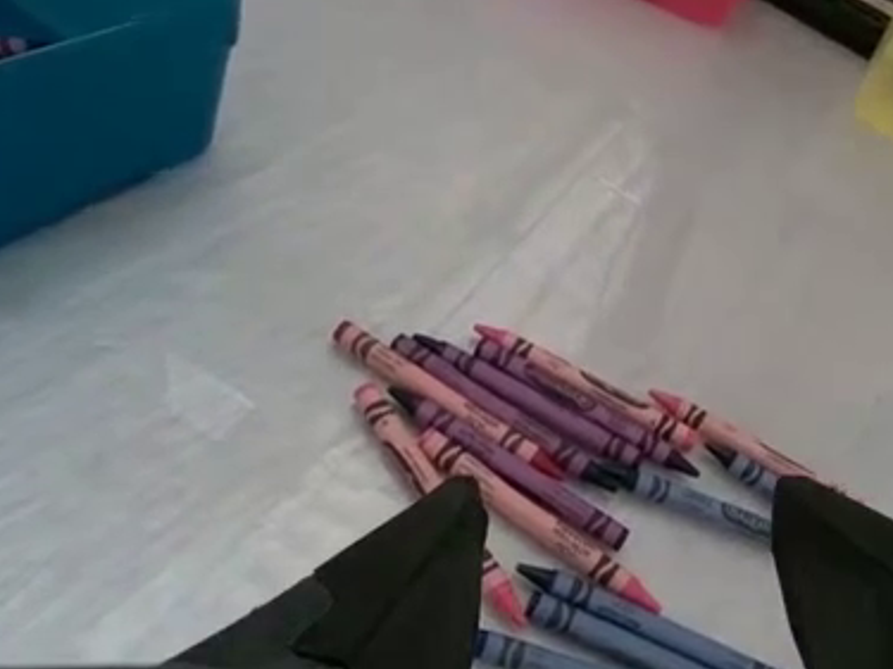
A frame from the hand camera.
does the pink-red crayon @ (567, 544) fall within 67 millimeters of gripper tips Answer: no
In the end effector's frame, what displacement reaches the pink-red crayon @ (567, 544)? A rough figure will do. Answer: left by 1 centimeter, down by 7 centimeters, forward by 10 centimeters
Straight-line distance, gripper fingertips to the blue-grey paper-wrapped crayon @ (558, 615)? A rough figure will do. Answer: 12 centimeters
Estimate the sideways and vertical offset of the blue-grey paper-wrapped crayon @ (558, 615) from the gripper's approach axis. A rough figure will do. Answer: left by 1 centimeter and down by 8 centimeters
